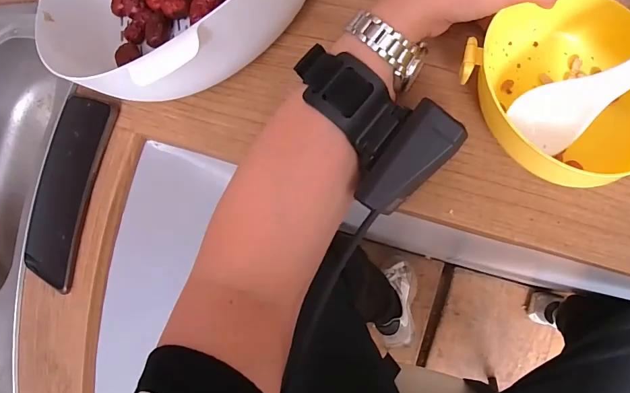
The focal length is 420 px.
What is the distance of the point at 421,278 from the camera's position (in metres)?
0.95

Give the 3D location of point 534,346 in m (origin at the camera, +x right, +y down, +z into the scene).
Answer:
(0.515, 0.372, 0.859)

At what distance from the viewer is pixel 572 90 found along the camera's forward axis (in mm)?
196

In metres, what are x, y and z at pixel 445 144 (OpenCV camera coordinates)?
(0.070, -0.029, 0.218)

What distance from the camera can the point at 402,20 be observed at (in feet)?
0.68

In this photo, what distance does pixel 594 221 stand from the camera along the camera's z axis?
224 millimetres

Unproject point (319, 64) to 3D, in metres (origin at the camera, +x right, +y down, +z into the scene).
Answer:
(0.000, -0.073, 0.224)

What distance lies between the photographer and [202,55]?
0.22 metres

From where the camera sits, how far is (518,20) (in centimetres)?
24.2

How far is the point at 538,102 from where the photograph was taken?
8.34 inches

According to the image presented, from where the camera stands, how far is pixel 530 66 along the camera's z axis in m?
0.25

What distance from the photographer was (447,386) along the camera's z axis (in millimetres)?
529
